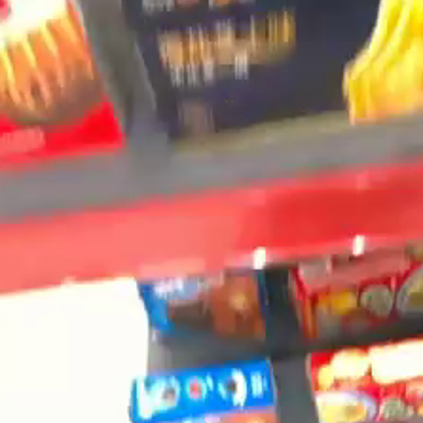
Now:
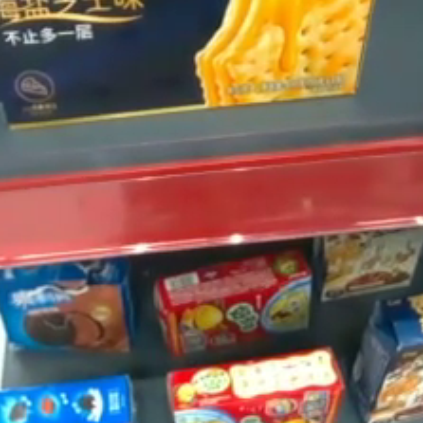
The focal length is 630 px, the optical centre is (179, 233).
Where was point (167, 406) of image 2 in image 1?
[308, 388]
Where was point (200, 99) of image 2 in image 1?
[346, 112]
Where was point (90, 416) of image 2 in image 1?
[234, 399]
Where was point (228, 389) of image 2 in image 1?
[367, 373]
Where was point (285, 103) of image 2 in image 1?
out of view
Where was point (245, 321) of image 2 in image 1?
[380, 305]
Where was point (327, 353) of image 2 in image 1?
out of view
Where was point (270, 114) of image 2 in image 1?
[416, 120]
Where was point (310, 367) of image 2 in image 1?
out of view
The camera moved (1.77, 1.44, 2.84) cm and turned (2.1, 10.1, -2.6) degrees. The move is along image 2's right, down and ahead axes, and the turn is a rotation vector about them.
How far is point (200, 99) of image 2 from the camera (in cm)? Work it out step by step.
Match in image 1: (346, 112)
Lens distortion: small
Without the rotation = (346, 112) rotated by (-2.1, -10.1, 2.6) degrees = (235, 144)
Shift in y = 144 − 99 = 45 px
Pixels from centre = 144 − 233 = -89 px
Depth = (focal length × move down − pixels from centre × move ahead) / shift = (630 × 1.44 − (-89) × 2.84) / 45 = (907.2 − (-252.76)) / 45 = 1159.96 / 45 = 25.8 cm
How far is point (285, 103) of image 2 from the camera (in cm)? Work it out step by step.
Match in image 1: out of view, so can't triangulate
Depth ≈ 26.8 cm
